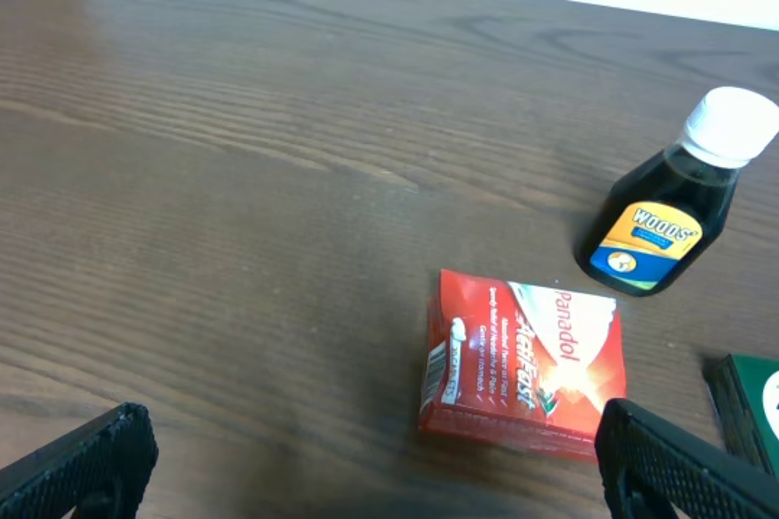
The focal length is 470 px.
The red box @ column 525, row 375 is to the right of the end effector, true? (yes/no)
Yes

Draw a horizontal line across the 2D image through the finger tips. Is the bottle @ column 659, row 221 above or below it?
Above

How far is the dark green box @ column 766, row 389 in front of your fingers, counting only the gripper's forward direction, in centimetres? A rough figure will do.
9 cm

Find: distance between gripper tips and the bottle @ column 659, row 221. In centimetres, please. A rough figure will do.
20 cm

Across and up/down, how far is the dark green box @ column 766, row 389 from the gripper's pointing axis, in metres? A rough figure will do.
0.18 m to the right, 0.07 m down

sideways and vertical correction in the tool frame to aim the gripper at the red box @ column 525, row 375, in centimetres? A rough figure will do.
7 cm to the right, 6 cm down

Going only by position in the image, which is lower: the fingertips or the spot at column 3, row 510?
The spot at column 3, row 510

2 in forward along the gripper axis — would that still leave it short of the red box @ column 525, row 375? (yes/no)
Yes

